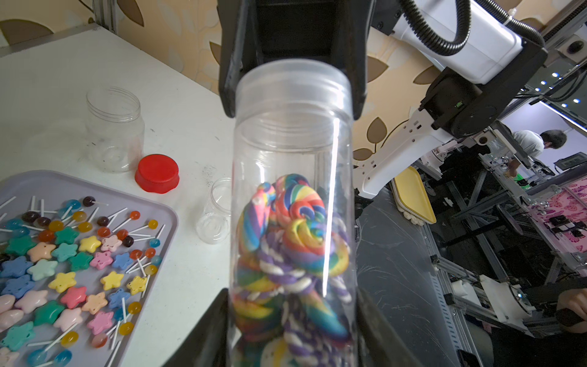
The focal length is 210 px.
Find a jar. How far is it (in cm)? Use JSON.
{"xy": [115, 124], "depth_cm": 30.2}
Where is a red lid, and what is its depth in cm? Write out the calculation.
Location: (157, 171)
Edge pixels: (155, 192), (160, 154)
Size in the image = √((160 - 155)² + (192 - 154)²) = 38 px
Physical size ≈ 7.0 cm
Depth = focal length × physical size / size in the image = 210 × 7.0 / 38 = 38.7 cm
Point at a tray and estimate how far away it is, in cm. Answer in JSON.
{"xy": [53, 186], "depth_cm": 31.4}
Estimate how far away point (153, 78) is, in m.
0.546
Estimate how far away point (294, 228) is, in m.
0.070
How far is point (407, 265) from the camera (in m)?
0.653
